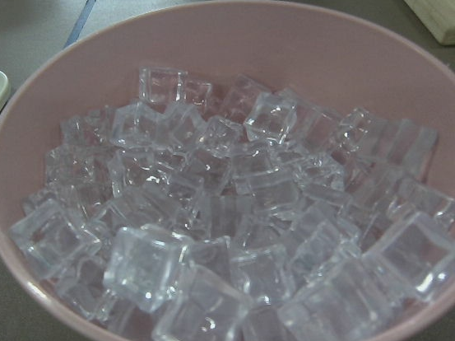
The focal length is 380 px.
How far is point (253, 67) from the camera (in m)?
0.23
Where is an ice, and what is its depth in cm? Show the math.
Location: (200, 324)
Endpoints: (172, 301), (237, 335)
Apparent span = sqrt((237 - 172)^2 + (335 - 301)^2) = 73 px
True span ≈ 2.4 cm
Distance = focal length * true span / apparent span = 380 * 2.4 / 73 = 12.5 cm
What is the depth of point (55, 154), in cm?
19.1
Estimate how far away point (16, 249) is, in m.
0.13
